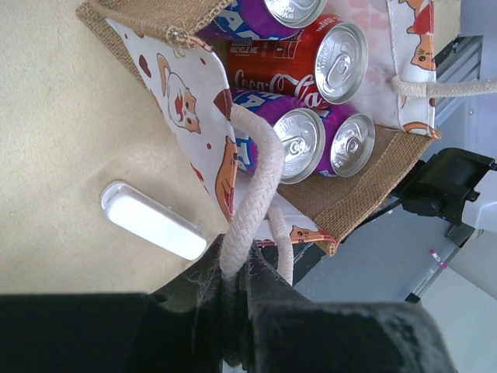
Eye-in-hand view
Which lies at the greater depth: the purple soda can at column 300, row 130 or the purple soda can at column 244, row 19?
purple soda can at column 300, row 130

